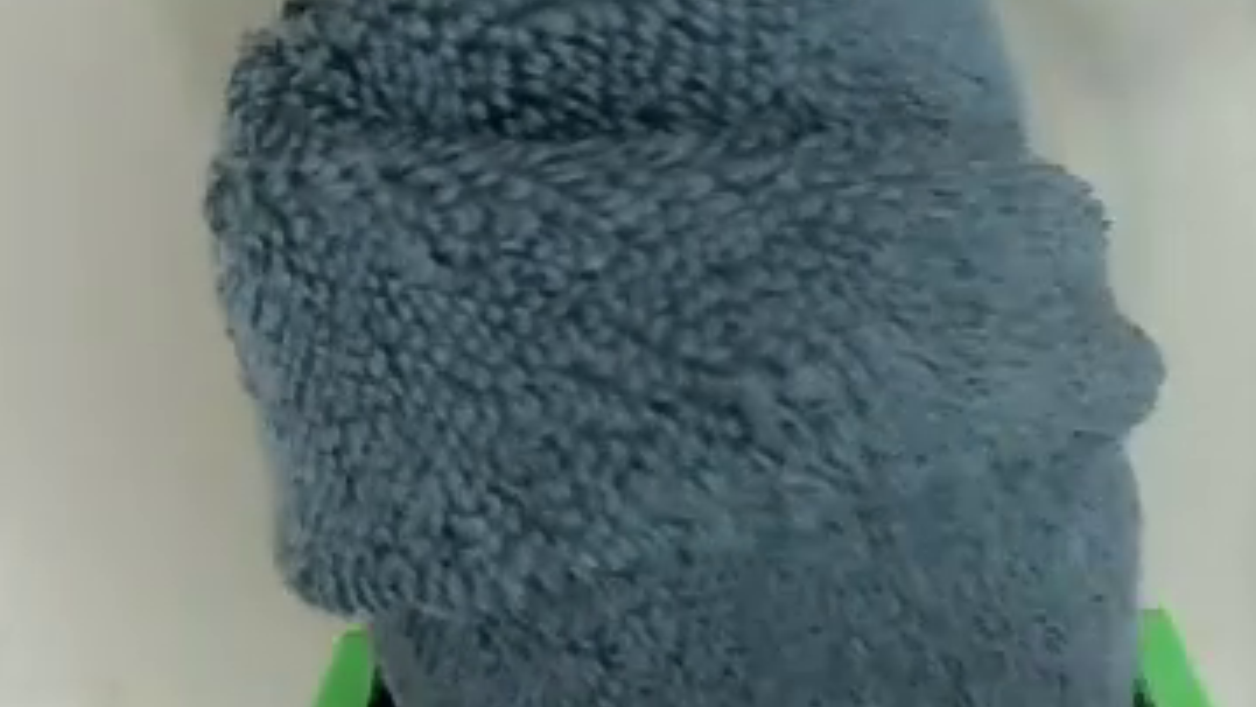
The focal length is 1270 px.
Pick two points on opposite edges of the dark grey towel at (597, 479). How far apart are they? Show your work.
Actual size ≈ 7.0 cm
Edge pixels: (276, 551), (1158, 356)
Size in pixels = √((1158 - 276)² + (551 - 356)²) = 903 px
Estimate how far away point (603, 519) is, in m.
0.083
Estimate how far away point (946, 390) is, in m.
0.085
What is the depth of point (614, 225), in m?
0.082
